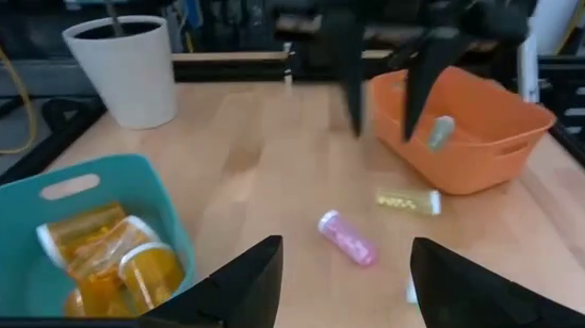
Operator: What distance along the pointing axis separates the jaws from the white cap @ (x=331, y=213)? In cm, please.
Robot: About 23.5 cm, forward only.
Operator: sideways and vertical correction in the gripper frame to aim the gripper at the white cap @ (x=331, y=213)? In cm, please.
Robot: It's 0.4 cm to the right and 8.5 cm down.
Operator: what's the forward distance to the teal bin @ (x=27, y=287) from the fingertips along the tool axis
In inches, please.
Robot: 6.6 in or so.
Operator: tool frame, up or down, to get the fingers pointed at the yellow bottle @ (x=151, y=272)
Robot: Shift down.
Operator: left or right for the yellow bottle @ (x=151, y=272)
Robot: Going by the photo, left.
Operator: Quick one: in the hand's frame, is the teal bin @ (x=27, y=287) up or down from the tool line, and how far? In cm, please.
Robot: In the tool frame, the vertical correction needed to align with the teal bin @ (x=27, y=287) is 12.9 cm down.
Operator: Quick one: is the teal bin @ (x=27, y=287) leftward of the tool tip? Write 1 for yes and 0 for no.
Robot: 1
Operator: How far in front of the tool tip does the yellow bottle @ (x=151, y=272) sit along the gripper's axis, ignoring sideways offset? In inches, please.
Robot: The yellow bottle @ (x=151, y=272): 6.0 in.
